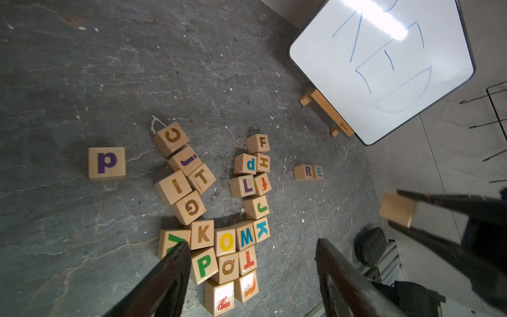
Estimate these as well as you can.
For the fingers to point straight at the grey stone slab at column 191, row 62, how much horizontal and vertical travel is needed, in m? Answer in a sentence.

Centering the claw on the grey stone slab at column 191, row 62 means moving it 0.107 metres to the left and 0.078 metres up.

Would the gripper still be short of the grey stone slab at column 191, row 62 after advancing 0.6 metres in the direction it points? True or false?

false

